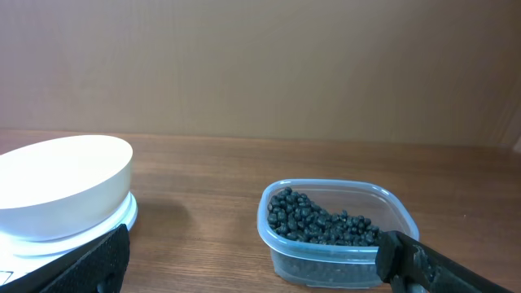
Prompt: Next target the scale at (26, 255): what gripper-frame move gets the fingertips there? In cm, please. No need to be exact. Digits only. Positive means left and down and forward.
Response: (25, 15, 13)

Prompt: Does reaching the white bowl at (66, 174) mean moving the hand left or right?
Response: left

Prompt: Measured only along the gripper's pointing direction, how far away from the fingertips is the white bowl at (66, 174)? In cm, please. No need to be exact. Digits only.
Response: 25

